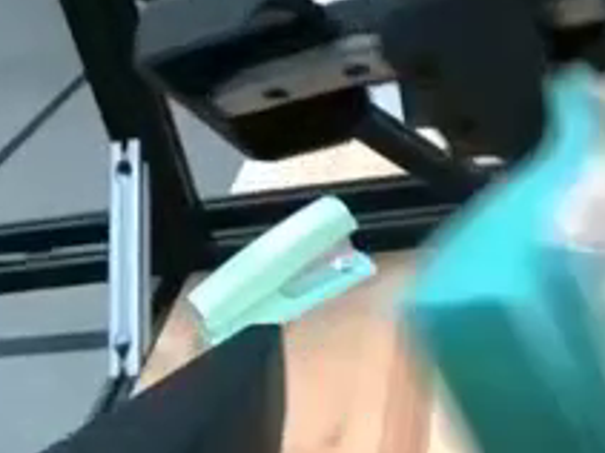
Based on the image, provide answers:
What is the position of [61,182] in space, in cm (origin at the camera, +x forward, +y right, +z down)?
(290.1, -71.2, -13.5)

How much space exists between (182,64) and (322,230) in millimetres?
386

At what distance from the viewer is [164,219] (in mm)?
644

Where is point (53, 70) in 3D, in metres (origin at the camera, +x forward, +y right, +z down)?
(3.677, -0.939, -0.600)

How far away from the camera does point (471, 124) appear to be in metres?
0.184

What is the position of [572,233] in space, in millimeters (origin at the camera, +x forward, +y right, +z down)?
(121, 36, 1)

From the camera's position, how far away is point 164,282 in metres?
0.652

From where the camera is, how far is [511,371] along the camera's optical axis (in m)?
0.110

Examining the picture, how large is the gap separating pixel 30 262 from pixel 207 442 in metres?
0.652

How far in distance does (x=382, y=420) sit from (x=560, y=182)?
1.230 feet

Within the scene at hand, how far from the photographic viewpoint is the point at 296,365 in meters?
0.552

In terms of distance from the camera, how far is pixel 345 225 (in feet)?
1.927

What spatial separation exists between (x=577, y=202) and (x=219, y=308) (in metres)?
0.455

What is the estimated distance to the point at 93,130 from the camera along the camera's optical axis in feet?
10.577

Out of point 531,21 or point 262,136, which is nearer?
point 531,21

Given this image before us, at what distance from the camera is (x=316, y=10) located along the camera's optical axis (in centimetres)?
20.7

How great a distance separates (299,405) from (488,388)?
41.5cm

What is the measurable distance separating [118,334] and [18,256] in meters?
0.156

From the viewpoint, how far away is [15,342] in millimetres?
2211
